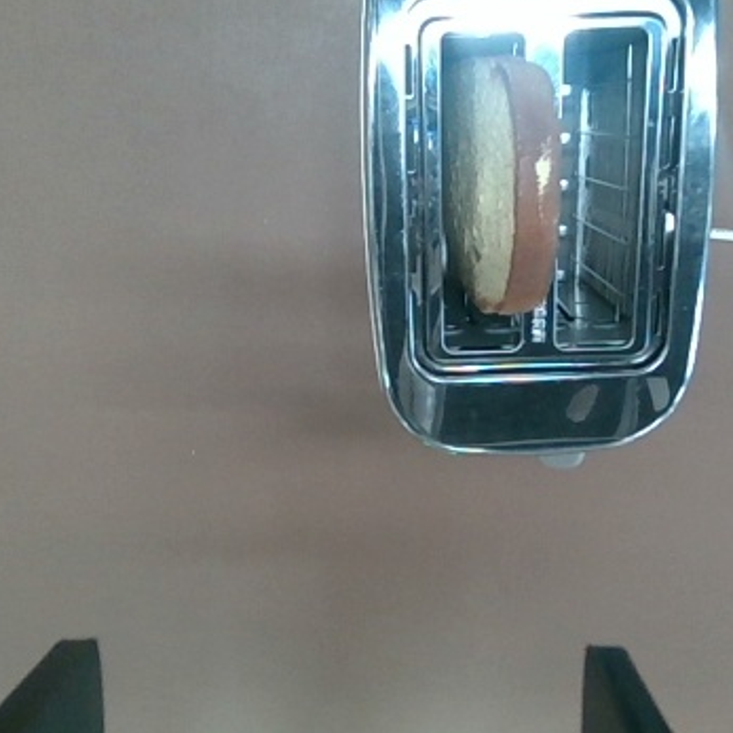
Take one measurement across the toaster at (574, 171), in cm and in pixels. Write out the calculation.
Actual size ~ 15.1 cm
Edge pixels: (366, 168), (710, 173)
Apparent size = sqrt((710 - 366)**2 + (173 - 168)**2) = 344 px
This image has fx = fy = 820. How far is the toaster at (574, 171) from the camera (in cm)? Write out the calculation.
Depth = focal length * actual size / apparent size = 820 * 15.1 / 344 = 36.0 cm
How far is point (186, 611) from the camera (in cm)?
62.4
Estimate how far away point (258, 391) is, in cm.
57.3
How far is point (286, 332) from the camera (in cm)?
56.1
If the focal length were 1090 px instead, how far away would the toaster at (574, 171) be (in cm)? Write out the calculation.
Depth = focal length * actual size / apparent size = 1090 * 15.1 / 344 = 47.8 cm
